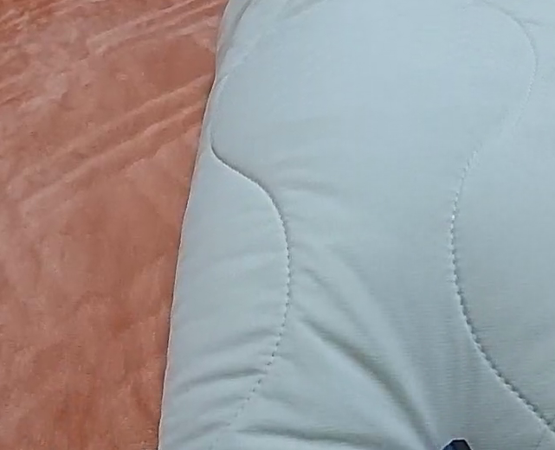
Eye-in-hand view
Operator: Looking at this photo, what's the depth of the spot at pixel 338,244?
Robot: About 13.1 cm.
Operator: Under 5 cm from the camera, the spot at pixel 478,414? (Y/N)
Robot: N
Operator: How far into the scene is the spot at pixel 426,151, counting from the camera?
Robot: The spot at pixel 426,151 sits about 13.8 cm away.
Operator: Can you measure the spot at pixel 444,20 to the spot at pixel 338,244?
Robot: roughly 9.3 cm
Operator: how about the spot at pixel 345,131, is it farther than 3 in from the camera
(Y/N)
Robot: Y
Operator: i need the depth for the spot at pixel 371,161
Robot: Somewhere near 13.9 cm.
